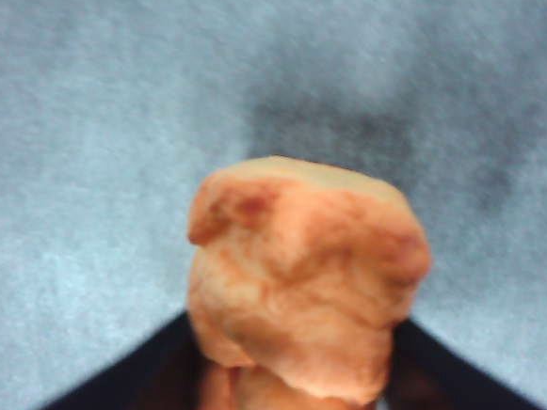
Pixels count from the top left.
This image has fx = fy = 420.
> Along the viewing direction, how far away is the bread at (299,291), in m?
0.079
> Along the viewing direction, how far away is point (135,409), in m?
0.072
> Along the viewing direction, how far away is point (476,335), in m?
0.122
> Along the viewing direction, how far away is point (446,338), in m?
0.125
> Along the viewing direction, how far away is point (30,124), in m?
0.138
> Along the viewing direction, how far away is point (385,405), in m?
0.101
